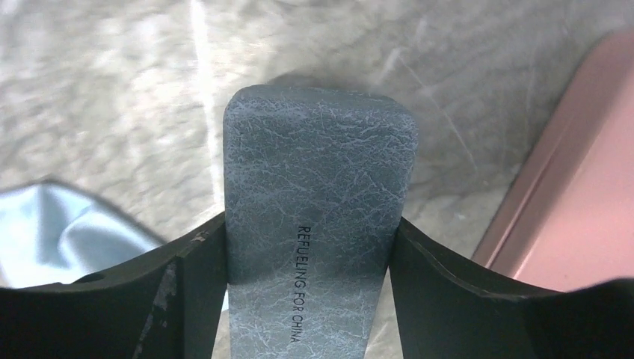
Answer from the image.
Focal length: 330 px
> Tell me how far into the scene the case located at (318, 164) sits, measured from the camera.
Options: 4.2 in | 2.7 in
4.2 in
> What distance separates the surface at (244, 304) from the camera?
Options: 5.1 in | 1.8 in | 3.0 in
5.1 in
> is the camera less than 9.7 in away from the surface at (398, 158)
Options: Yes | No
Yes
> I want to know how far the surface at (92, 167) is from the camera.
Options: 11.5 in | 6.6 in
6.6 in
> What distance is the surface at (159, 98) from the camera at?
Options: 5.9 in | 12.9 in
5.9 in
